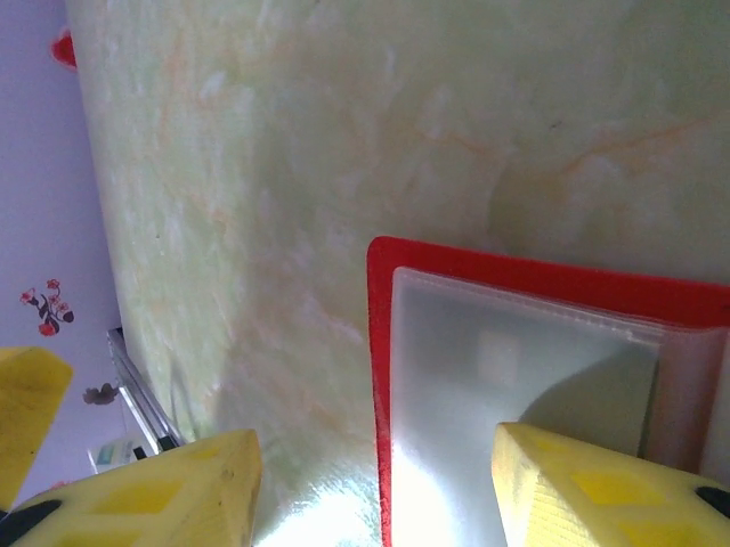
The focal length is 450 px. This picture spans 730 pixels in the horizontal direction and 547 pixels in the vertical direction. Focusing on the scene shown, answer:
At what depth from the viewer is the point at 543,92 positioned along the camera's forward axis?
0.083 meters

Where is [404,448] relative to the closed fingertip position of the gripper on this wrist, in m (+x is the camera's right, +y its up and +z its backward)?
(0.008, -0.011, -0.028)

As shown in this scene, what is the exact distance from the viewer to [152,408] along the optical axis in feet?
1.431

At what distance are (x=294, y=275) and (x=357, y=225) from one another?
0.046 m

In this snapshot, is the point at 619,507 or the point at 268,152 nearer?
the point at 619,507

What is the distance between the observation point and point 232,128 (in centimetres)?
18.4

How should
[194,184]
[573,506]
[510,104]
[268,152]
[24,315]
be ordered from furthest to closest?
[24,315] → [194,184] → [268,152] → [510,104] → [573,506]

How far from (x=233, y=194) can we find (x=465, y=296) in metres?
0.135

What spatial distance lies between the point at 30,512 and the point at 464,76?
108mm

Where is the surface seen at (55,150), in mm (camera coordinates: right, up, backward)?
(-336, 133, -472)

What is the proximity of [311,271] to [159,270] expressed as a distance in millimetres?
206

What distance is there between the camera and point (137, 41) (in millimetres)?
254

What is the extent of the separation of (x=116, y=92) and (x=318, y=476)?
292 mm

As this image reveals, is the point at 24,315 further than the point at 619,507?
Yes

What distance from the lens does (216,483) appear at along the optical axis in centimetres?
7.0

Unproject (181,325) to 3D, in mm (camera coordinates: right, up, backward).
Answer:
(-126, -35, -300)

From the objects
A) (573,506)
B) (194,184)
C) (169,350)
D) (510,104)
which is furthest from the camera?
(169,350)

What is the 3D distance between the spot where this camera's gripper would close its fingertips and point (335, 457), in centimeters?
8.9

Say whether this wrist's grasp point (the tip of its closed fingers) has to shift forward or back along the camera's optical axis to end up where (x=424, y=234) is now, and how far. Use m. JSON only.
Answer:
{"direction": "forward", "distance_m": 0.021}

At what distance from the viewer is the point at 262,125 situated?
16.4 centimetres

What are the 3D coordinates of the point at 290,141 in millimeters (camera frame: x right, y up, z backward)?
(-27, 46, -152)

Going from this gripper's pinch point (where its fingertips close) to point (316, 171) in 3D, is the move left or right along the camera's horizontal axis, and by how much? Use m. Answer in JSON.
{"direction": "left", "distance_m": 0.018}

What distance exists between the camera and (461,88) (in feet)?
0.317

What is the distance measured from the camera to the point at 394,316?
0.367 ft

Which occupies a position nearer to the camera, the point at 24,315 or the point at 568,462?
the point at 568,462

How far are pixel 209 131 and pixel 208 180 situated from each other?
0.93 inches

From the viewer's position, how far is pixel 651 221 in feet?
0.242
